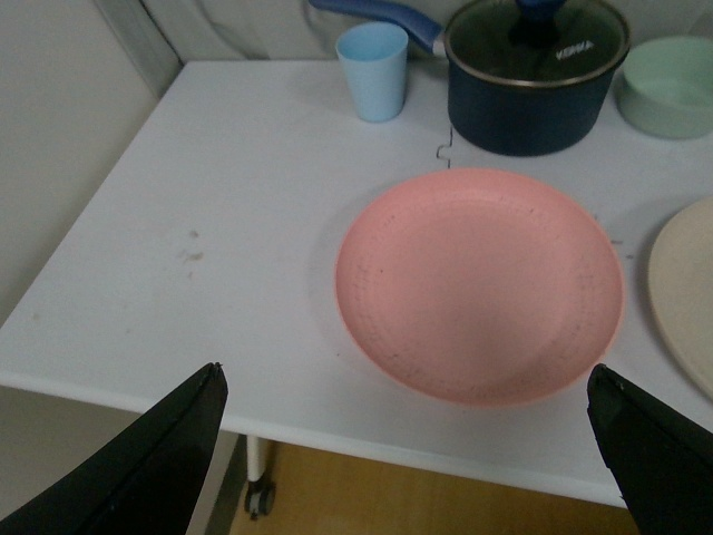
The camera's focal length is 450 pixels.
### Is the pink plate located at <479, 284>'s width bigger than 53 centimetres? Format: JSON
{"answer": false}

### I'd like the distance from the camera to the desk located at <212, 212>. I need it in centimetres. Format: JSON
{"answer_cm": 48.2}

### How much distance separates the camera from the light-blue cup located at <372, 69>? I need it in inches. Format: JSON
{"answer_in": 18.1}

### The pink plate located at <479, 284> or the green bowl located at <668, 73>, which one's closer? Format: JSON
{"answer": "pink plate"}

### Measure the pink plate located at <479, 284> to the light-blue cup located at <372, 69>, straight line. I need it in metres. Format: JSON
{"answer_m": 0.250}

